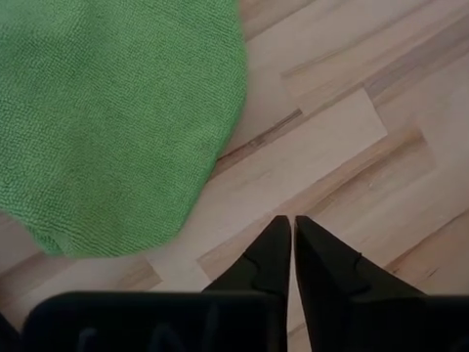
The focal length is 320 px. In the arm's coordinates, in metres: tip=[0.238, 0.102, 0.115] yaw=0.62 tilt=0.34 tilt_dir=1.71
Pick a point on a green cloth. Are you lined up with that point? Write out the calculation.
Green cloth: pixel (99, 82)
Spot straight below the gripper: (250, 196)
Offset right in the picture ≈ -0.101 m
Offset up in the picture ≈ 0.077 m
Picture right, in the arm's axes = (cos(yaw), sin(yaw)) = (cos(0.62), sin(0.62)) = (0.814, 0.581)
Picture up, in the arm's axes = (-sin(yaw), cos(yaw)) = (-0.581, 0.814)
Move = offset right · picture right + offset up · picture up = -0.101 · (0.814, 0.581) + 0.077 · (-0.581, 0.814) = (-0.127, 0.004) m
Target = tip + move = (0.238, 0.102) + (-0.127, 0.004) = (0.111, 0.106) m
Length of the move = √((-0.127)² + 0.004²) = 0.127 m
Lined up (within 0.02 m)? 0.127 ≥ 0.02, so no
